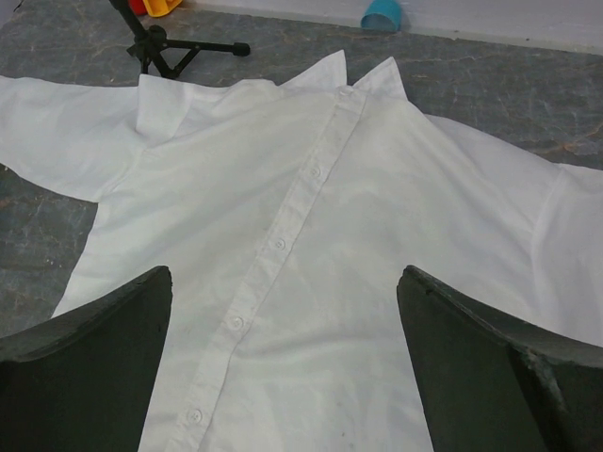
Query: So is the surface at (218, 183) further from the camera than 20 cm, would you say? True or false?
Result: True.
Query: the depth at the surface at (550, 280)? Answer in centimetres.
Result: 31.7 cm.
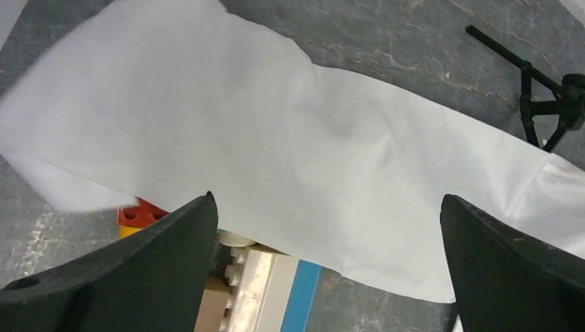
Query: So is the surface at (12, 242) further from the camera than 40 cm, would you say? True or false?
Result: False.
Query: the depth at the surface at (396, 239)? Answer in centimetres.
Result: 35.4 cm.
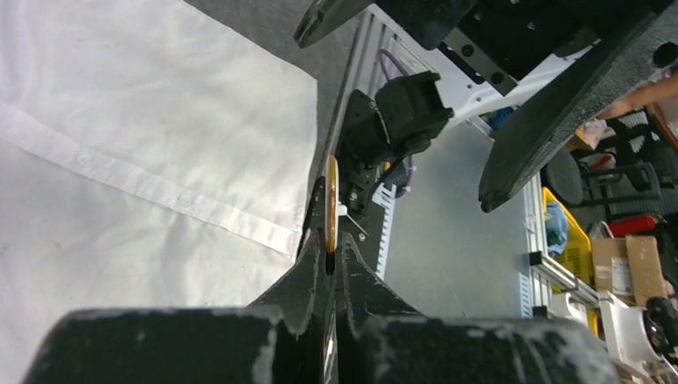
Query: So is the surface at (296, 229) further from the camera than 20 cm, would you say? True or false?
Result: True.
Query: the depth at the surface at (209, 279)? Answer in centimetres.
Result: 35.2 cm.
